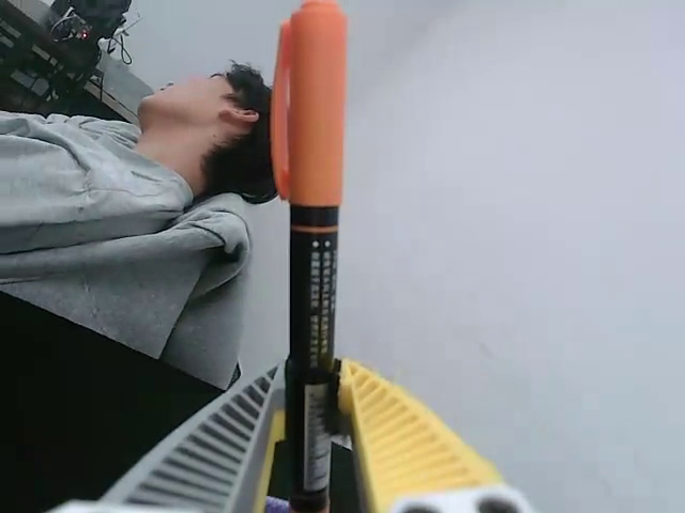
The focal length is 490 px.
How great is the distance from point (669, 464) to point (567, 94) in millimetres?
740

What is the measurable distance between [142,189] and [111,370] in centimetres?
20.3

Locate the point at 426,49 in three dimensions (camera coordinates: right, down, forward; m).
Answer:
(0.288, -0.619, 1.486)

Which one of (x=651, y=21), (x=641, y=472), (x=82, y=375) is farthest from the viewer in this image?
(x=651, y=21)

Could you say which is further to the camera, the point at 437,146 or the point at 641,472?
the point at 437,146

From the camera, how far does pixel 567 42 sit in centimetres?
112.1

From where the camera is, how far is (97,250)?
0.497m

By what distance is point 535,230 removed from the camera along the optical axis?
94.3 centimetres

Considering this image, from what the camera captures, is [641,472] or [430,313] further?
[430,313]

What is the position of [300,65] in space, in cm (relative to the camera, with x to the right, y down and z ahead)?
(-0.7, -4.2, 10.9)

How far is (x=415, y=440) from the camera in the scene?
0.312ft

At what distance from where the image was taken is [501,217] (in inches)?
39.71

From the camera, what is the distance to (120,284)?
53.6cm

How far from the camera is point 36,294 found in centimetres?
49.7

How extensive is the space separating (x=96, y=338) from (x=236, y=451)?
456 mm

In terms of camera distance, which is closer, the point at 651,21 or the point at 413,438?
the point at 413,438

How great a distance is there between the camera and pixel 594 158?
3.043 ft

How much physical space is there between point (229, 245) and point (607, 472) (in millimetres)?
629

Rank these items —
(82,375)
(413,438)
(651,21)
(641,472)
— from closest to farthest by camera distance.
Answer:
(413,438) → (82,375) → (641,472) → (651,21)

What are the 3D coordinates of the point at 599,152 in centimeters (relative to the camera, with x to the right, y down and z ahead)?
(50.8, -19.0, 92.6)

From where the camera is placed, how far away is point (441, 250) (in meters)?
1.071

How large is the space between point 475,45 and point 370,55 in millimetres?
430

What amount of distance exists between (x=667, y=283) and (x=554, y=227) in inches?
8.45
